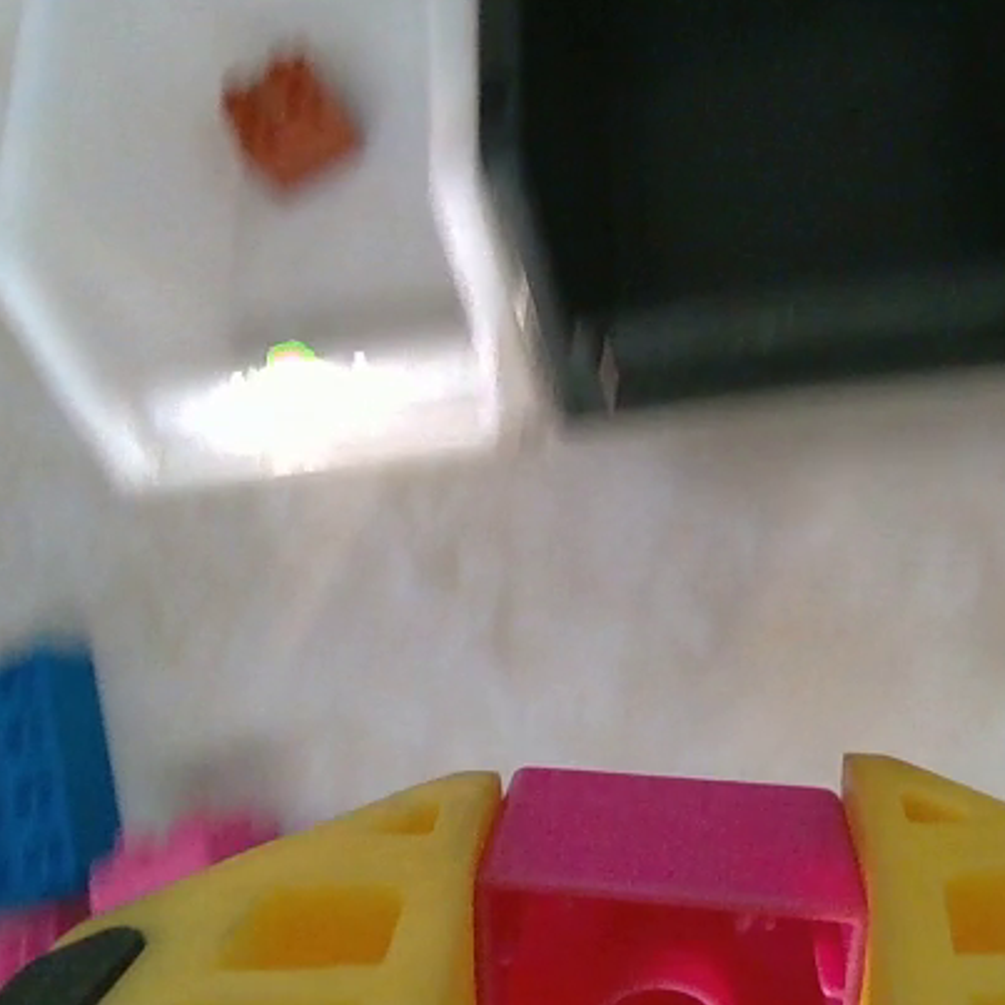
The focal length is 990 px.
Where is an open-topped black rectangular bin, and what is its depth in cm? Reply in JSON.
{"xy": [791, 105], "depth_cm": 27.2}
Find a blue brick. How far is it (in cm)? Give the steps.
Location: (38, 801)
Edges: (17, 655), (50, 898)
Span in the image = √((50 − 17)² + (898 − 655)²) = 245 px
Physical span ≈ 6.3 cm
Depth = focal length × physical span ÷ span in the image = 990 × 6.3 ÷ 245 = 25.5 cm
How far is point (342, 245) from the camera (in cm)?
29.7
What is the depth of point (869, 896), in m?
0.067
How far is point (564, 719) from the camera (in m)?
0.246
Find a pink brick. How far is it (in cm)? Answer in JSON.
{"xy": [198, 841], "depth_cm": 22.8}
